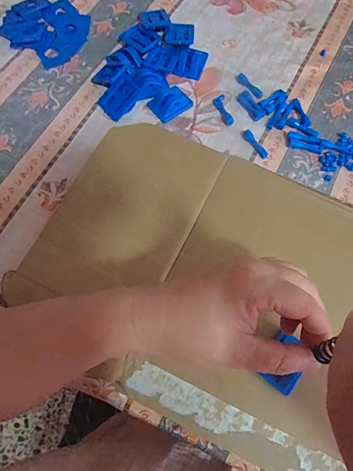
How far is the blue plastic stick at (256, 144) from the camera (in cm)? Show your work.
Endpoints: (243, 131), (267, 157)
True size ≈ 3.9 cm
Size in pixels = √((267 − 243)² + (157 − 131)²) = 35 px
Focal length ≈ 320 px
Depth = focal length × true size / size in pixels = 320 × 3.9 / 35 = 35.7 cm
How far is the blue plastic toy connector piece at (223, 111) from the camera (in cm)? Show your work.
Endpoints: (217, 96), (229, 126)
True size ≈ 3.6 cm
Size in pixels = √((229 − 217)² + (126 − 96)²) = 32 px
Depth = focal length × true size / size in pixels = 320 × 3.6 / 32 = 36.0 cm
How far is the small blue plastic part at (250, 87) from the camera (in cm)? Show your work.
Endpoints: (237, 75), (261, 97)
True size ≈ 3.9 cm
Size in pixels = √((261 − 237)² + (97 − 75)²) = 33 px
Depth = focal length × true size / size in pixels = 320 × 3.9 / 33 = 37.8 cm
